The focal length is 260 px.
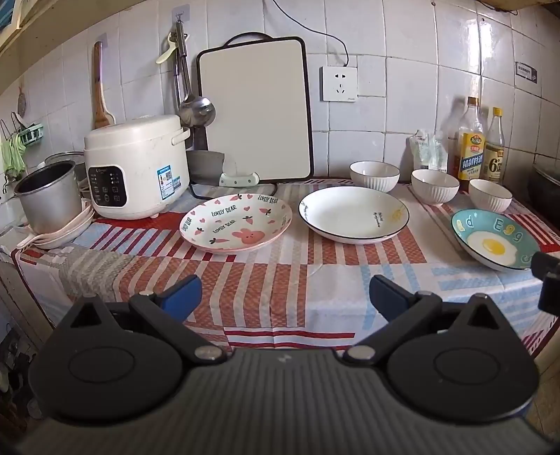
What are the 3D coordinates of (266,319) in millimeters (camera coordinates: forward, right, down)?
(322, -20, 136)

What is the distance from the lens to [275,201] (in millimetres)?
510

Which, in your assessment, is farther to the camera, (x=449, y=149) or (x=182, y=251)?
(x=449, y=149)

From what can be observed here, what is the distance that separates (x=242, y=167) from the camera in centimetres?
66.5

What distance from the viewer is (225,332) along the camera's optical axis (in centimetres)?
33.8

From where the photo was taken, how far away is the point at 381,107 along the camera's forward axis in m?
0.599

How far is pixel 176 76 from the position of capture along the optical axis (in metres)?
0.586

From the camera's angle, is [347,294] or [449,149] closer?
[347,294]

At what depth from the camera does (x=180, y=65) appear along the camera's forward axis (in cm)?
57.1

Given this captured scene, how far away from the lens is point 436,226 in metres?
0.445

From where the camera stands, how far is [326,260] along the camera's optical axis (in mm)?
388

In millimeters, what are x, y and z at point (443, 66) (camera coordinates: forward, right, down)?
(516, 430, -399)

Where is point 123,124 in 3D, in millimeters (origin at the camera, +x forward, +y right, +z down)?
(460, -340, -195)

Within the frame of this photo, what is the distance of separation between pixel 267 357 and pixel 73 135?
1.051 metres

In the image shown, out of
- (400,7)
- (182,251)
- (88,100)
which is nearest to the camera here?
(182,251)

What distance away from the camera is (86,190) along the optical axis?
1.969 ft

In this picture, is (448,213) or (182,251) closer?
(182,251)

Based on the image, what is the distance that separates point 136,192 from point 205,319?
302mm

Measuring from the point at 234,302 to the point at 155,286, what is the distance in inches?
4.97

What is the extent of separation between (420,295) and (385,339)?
0.037m

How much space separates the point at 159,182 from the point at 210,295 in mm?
296

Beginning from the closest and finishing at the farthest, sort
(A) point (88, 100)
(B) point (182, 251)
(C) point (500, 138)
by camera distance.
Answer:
(B) point (182, 251), (C) point (500, 138), (A) point (88, 100)

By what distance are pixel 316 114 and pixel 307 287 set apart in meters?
0.461
